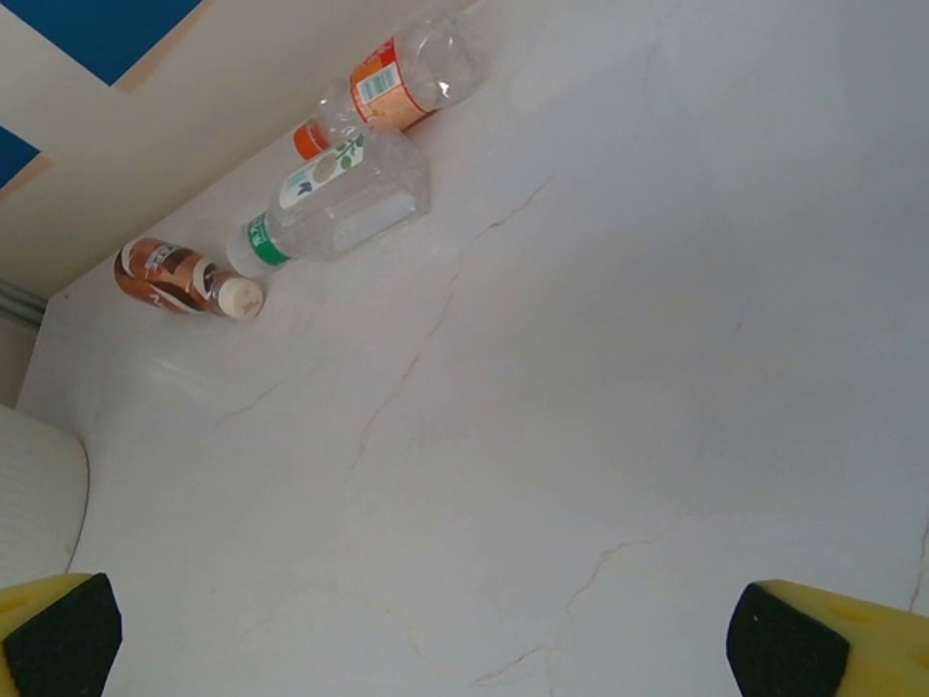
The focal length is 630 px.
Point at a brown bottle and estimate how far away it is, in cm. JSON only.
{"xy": [163, 275], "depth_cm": 52.3}
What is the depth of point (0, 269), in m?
0.790
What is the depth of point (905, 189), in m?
0.256
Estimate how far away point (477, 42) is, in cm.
47.0
